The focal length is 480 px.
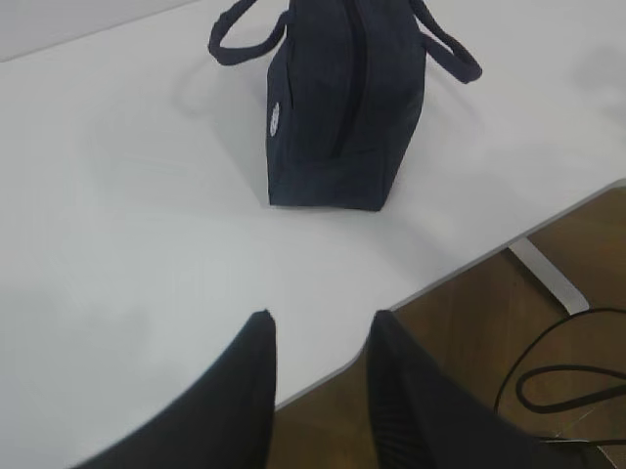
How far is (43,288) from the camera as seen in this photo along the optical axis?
461 mm

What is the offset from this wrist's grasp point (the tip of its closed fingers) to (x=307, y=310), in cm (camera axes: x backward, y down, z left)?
(-32.2, 4.9, 0.8)

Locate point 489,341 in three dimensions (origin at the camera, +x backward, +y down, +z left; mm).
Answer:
(-1140, 289, -416)

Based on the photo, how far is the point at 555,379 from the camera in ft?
3.572

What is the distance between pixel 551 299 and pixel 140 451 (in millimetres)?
1290

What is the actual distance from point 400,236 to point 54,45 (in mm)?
558

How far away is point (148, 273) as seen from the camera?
0.468 metres

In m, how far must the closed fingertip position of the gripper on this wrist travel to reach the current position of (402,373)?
0.036

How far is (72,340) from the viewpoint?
431 mm

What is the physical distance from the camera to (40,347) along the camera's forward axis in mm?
428

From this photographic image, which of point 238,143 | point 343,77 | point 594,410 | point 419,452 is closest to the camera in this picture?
point 419,452

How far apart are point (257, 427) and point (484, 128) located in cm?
53.9

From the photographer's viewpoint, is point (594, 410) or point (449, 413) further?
point (594, 410)

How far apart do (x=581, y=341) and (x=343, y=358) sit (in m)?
0.944

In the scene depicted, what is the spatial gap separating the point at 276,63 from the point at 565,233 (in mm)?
1028

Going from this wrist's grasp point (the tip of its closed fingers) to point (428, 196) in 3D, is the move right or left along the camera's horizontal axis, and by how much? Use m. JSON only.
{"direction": "right", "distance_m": 0.121}

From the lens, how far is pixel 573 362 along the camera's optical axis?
3.623 feet

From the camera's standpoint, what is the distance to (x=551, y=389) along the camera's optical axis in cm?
107.9

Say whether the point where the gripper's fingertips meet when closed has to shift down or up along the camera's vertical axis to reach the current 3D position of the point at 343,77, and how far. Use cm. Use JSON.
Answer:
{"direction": "up", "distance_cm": 14.2}

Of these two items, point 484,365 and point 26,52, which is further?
point 484,365

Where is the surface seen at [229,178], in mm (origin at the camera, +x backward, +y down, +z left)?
(-531, -45, 92)

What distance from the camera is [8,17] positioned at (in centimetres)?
63.3

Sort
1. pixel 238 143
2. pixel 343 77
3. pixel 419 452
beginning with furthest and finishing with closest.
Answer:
pixel 238 143 > pixel 343 77 > pixel 419 452

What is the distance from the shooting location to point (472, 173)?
528 millimetres

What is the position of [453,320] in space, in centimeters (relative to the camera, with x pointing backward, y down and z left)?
(-117.3, 24.8, -34.1)

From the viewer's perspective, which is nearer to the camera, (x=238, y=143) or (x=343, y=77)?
(x=343, y=77)

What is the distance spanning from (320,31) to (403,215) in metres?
0.210
